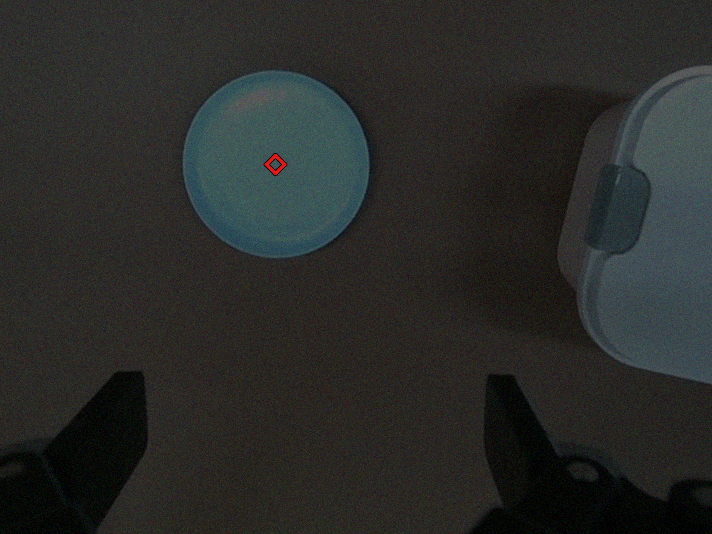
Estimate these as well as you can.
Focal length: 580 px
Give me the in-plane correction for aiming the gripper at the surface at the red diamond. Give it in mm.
Left 66mm and up 49mm
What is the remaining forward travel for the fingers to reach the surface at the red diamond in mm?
421mm
